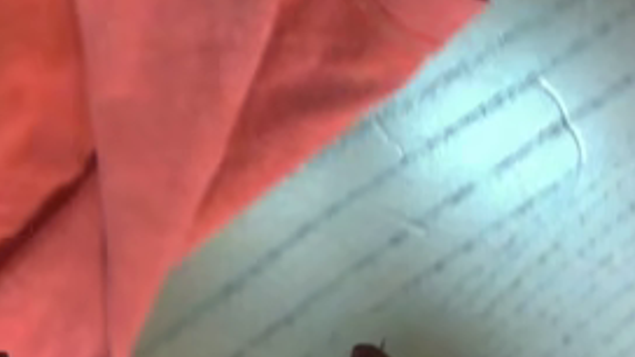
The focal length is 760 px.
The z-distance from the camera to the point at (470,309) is 0.237 m.
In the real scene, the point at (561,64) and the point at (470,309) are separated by 0.079 m, point to point.
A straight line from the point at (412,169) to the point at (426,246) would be 0.027 m long.
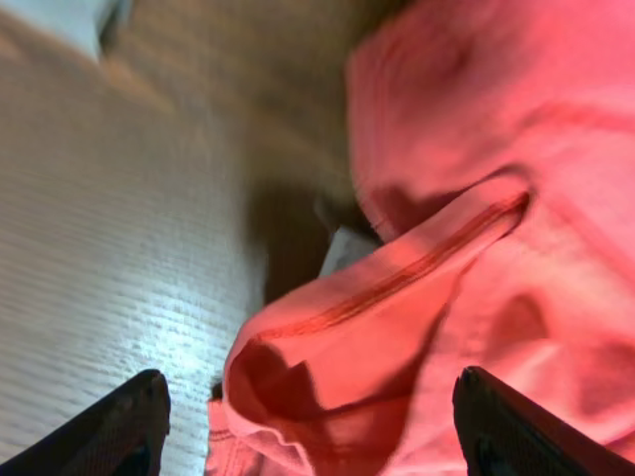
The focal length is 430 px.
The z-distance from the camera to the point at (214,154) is 0.174 m.
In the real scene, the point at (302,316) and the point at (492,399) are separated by 0.081 m, point to point.
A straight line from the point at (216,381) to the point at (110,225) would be 0.080 m long.
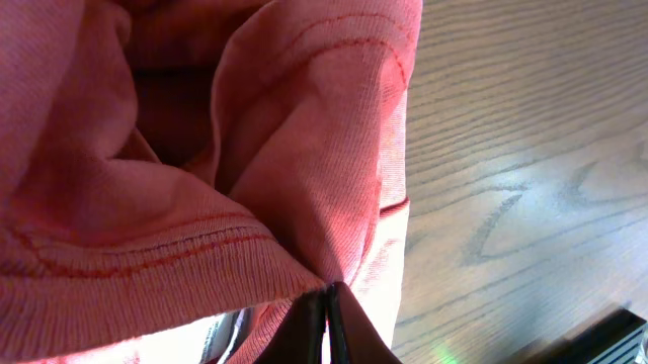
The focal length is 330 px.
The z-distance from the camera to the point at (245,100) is 0.117 m.
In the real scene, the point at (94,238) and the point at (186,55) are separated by 0.070 m, point to point.
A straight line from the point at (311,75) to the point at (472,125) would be 0.116 m long.
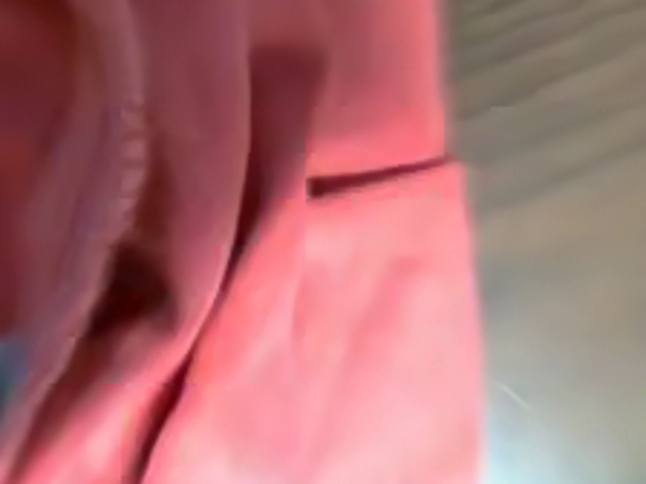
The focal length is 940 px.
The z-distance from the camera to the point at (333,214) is 0.180 m.
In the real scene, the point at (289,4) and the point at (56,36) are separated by 0.040 m, point to point.
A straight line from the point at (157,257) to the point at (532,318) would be 0.083 m long.
